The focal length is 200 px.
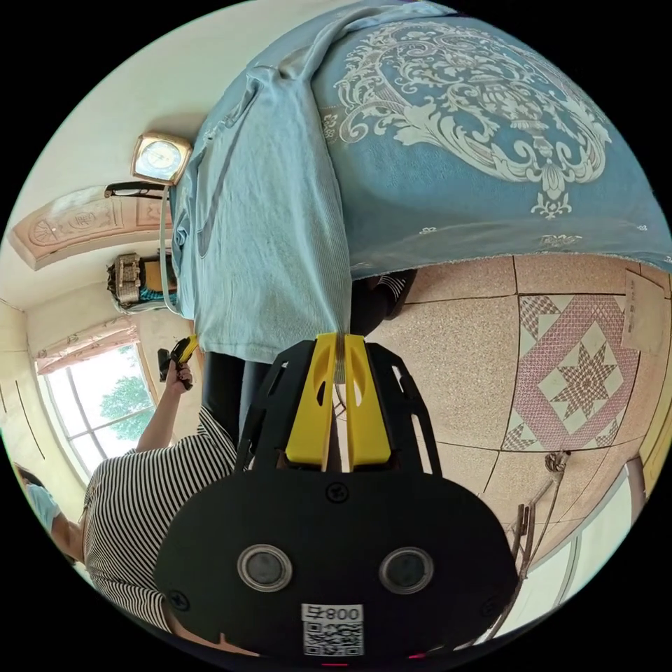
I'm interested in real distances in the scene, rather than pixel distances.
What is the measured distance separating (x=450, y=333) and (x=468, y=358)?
0.124 m

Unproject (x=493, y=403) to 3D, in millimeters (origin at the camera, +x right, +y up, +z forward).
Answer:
(640, -258, 618)

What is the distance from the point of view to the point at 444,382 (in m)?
0.746

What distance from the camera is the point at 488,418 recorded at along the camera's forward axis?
0.642 meters

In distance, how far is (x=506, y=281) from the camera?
0.485m

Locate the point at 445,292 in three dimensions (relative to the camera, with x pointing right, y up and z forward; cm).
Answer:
(40.5, 17.6, 64.4)

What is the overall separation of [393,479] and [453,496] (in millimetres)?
20

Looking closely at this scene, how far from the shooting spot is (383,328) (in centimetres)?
86.5

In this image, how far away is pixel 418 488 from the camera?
0.145 feet

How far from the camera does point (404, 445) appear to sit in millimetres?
61

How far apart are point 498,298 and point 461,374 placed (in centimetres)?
32.7

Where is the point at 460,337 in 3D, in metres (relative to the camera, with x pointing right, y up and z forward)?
(0.470, 0.011, 0.652)

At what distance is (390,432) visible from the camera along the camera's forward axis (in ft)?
0.216

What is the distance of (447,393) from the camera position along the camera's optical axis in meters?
0.747

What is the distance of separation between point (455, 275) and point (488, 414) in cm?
58.3

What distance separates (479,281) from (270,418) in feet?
2.442

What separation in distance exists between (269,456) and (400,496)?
0.043 meters

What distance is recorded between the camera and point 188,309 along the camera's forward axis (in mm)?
857
